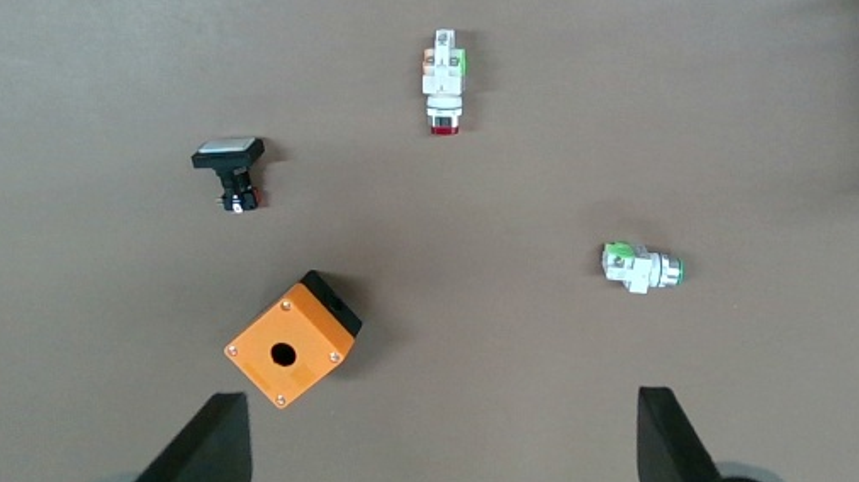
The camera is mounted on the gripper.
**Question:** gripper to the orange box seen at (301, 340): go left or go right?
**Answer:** left

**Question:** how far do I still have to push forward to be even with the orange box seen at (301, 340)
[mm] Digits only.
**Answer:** 365

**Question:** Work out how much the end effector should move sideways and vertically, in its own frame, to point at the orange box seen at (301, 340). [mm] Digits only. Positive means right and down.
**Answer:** [-144, 121]

